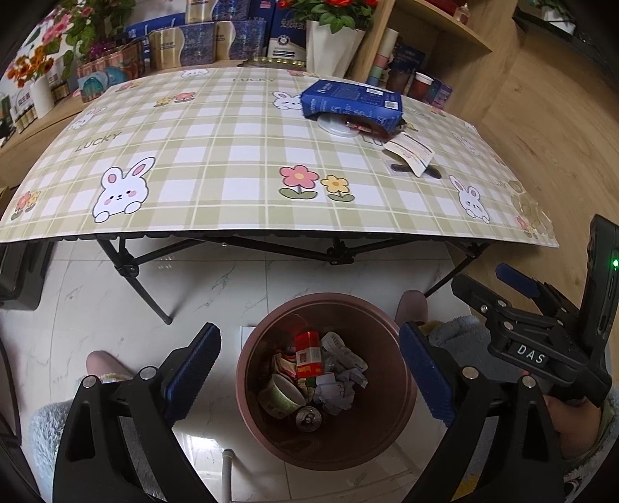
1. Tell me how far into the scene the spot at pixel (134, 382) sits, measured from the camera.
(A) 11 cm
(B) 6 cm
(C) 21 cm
(B)
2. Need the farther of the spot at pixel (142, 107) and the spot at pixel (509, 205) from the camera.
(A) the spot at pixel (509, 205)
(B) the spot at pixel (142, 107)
(A)
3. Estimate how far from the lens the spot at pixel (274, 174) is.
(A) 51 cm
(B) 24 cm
(B)
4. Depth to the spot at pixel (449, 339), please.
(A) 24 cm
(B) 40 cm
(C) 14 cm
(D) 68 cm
(B)
